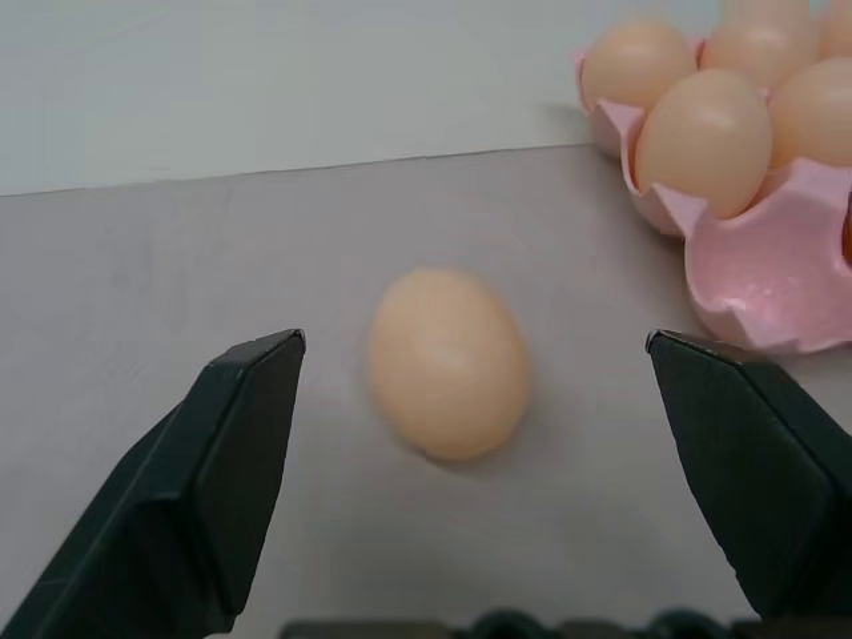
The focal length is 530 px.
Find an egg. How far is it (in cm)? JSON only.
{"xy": [447, 360], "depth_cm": 11.5}
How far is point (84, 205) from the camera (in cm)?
17.8
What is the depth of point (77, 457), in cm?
12.6
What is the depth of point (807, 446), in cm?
6.2
